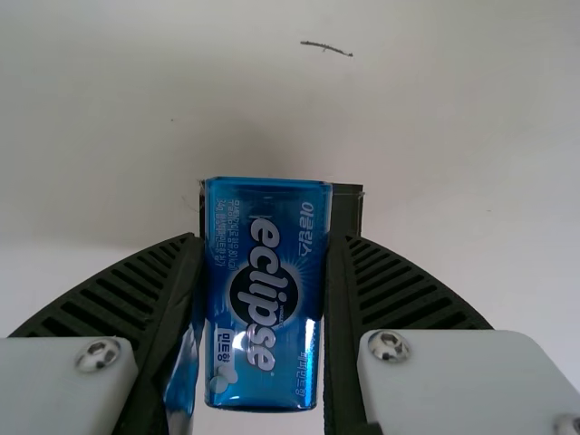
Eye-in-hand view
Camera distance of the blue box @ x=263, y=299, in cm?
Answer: About 11.1 centimetres from the camera.
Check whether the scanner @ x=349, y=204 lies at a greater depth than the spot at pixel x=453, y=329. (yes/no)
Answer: yes
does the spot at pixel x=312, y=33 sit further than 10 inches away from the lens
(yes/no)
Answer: no
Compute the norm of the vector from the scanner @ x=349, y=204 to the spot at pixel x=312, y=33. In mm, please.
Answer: They're about 69 millimetres apart.
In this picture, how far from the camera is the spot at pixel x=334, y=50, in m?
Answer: It's roughly 0.140 metres from the lens.
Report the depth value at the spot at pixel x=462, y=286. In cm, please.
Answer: About 17.0 centimetres from the camera.
